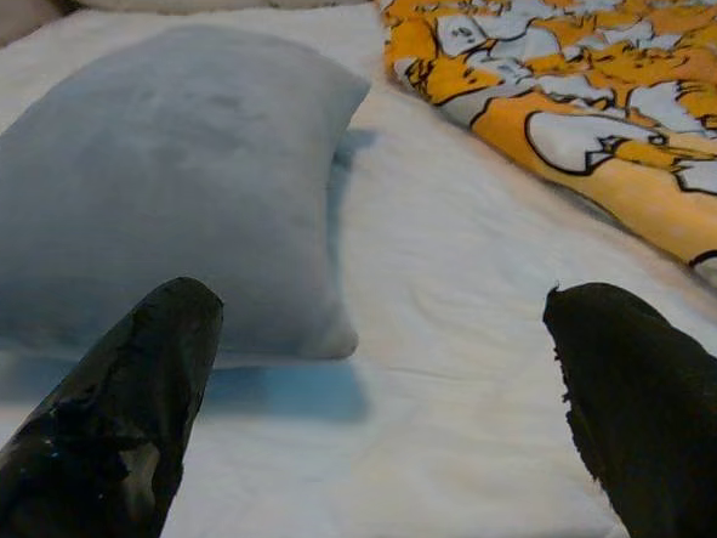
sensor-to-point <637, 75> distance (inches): 27.1
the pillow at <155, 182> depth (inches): 9.5
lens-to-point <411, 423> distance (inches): 11.2
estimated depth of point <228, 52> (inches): 13.9
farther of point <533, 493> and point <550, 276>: point <550, 276>
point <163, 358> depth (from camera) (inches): 2.8
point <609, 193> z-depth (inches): 16.4
